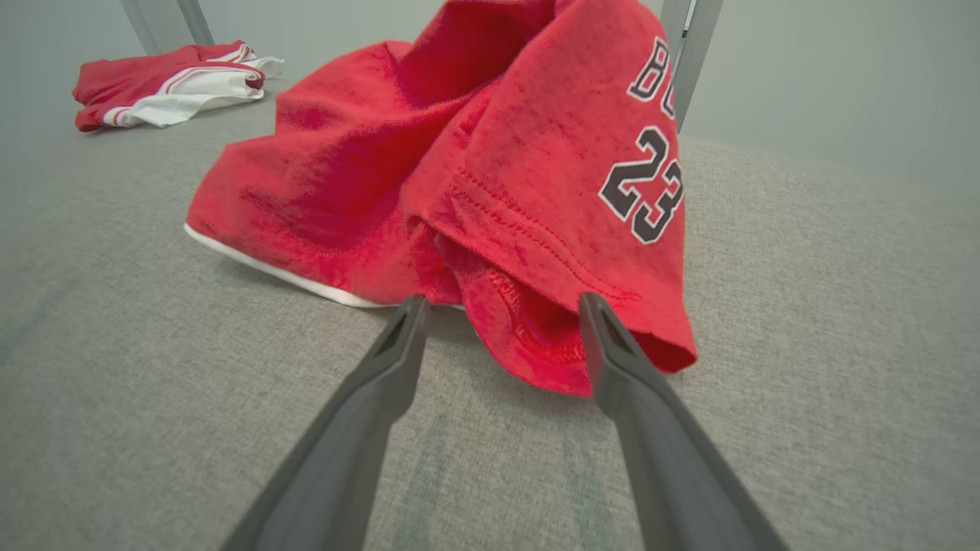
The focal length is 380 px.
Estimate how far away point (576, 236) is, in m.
0.126
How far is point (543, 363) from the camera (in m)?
0.123
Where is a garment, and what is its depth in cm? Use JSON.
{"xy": [461, 178], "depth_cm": 11.4}
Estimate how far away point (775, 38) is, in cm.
48.0
